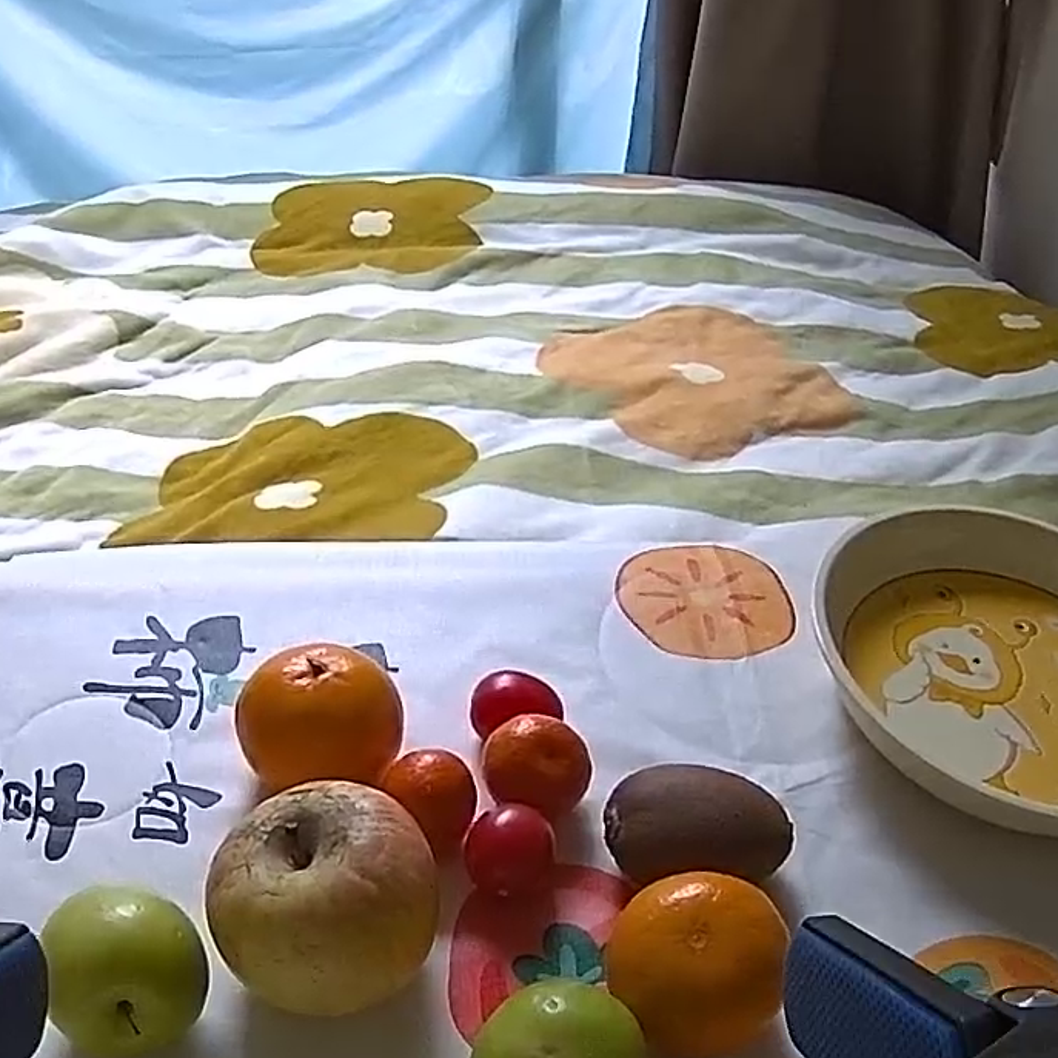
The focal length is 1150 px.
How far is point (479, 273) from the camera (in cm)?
118.5
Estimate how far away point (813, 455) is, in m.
0.939
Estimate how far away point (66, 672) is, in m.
0.480
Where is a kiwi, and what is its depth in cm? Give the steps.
Position in the image: (669, 815)
Edges: (602, 825), (792, 822)
Apparent size = √((792 − 602)² + (825 − 822)²) = 190 px
Actual size ≈ 6.7 cm
Distance from the camera = focal length × actual size ÷ apparent size = 1150 × 6.7 ÷ 190 = 40.6 cm
